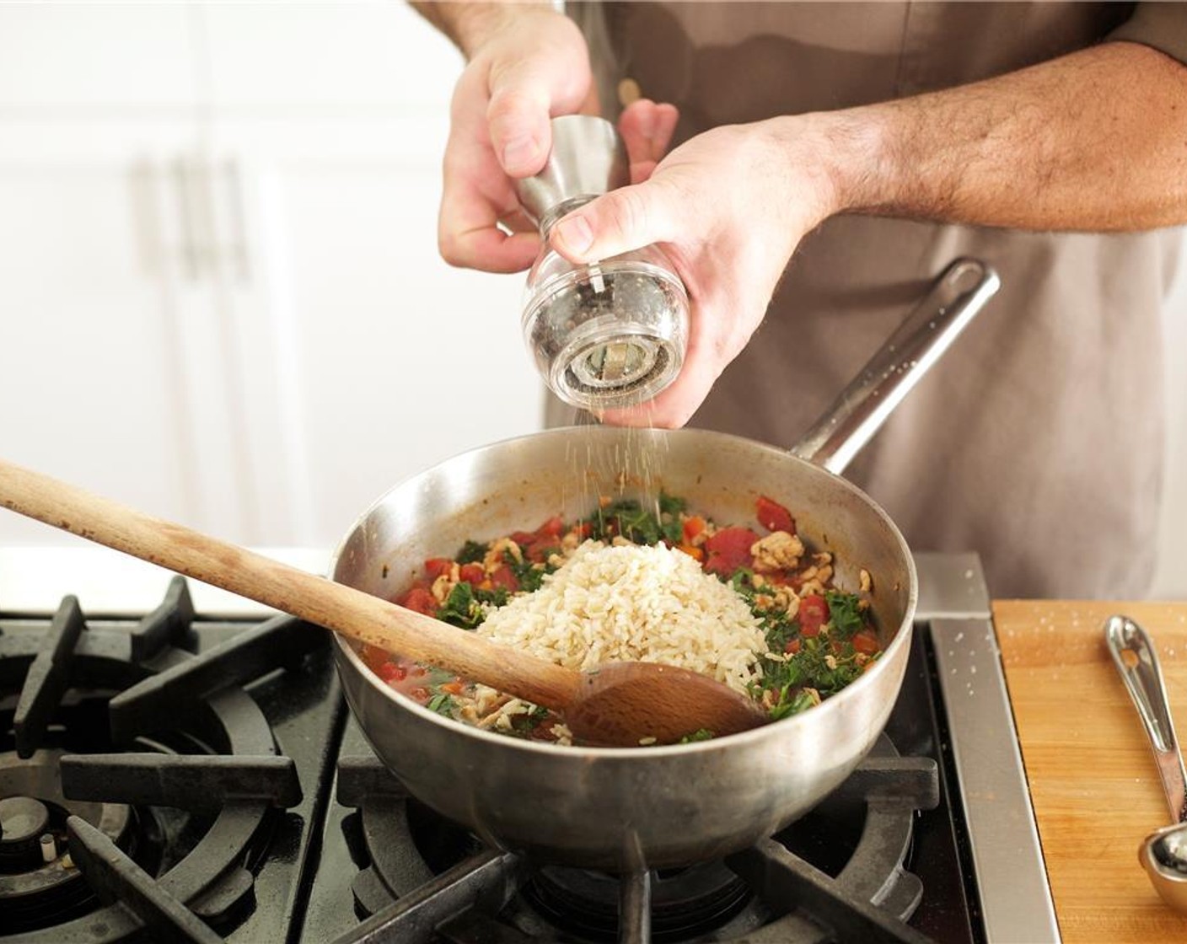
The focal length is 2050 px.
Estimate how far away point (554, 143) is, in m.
0.932
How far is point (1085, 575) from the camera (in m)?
1.234
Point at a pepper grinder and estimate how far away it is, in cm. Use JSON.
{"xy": [604, 296], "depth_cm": 84.5}
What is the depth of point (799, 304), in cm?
116.2
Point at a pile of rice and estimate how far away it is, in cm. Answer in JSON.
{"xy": [633, 614], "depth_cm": 86.6}
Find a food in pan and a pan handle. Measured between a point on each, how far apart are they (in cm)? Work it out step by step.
Food in pan: pixel (645, 609), depth ≈ 86.5 cm
Pan handle: pixel (898, 365), depth ≈ 97.9 cm
Difference in the image plane ≈ 16.5 cm
Depth difference = 97.9 - 86.5 = 11.4 cm
Straight-line distance = √(difference in the image plane² + depth difference²) = √(16.5² + 11.4²) = 20.1 cm
